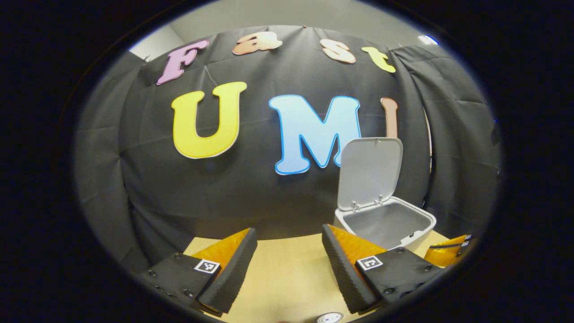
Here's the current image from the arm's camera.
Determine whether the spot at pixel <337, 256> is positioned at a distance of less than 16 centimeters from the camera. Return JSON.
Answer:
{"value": true}
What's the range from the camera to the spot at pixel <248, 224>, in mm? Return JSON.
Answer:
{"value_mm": 557}
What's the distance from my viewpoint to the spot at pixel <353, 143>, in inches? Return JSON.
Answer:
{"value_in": 11.3}
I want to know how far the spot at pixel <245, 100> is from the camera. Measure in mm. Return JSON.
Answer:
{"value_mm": 469}
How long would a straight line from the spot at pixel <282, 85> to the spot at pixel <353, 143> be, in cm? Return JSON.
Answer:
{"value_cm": 38.6}
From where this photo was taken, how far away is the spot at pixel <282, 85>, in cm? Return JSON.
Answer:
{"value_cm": 47.6}
